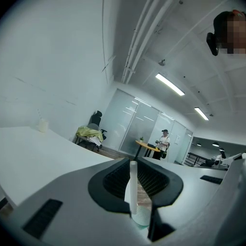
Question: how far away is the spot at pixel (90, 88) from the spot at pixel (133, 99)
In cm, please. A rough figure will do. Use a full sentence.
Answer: Taking depth into account, the spot at pixel (133, 99) and the spot at pixel (90, 88) are 177 centimetres apart.

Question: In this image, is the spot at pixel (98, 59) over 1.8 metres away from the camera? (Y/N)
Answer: N.

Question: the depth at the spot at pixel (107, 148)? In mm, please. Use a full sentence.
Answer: The range from the camera to the spot at pixel (107, 148) is 2575 millimetres.

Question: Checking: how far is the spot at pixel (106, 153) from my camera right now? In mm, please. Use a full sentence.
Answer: The spot at pixel (106, 153) is at a depth of 2196 millimetres.

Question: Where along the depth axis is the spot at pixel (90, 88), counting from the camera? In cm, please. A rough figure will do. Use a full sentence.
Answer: The distance between the lens and the spot at pixel (90, 88) is 134 centimetres.

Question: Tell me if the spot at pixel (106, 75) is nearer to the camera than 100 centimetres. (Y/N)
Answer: N.

